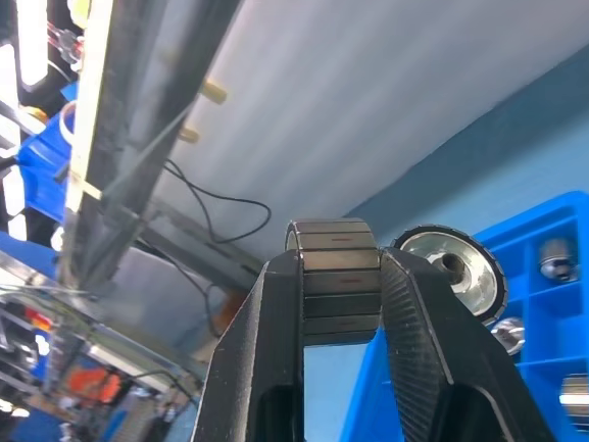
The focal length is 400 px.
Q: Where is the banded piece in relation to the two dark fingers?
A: Between the fingers
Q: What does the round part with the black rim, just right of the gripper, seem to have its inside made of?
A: Shiny metal
Q: in the picture how much farther away the point at [525, 153] is than the point at [316, 277]
A: roughly 40.6 cm
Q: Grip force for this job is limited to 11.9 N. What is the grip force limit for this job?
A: 11.9 N
Q: Could you estimate how far the clamped roller at pixel [331, 292] is from the camera?
A: roughly 10.0 cm
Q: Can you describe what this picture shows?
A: Two dark gripper fingers hold a banded grey-brown piece above a blue surface, with a blue compartmented container of shiny parts on the right and a blurry, cluttered work area on the left.
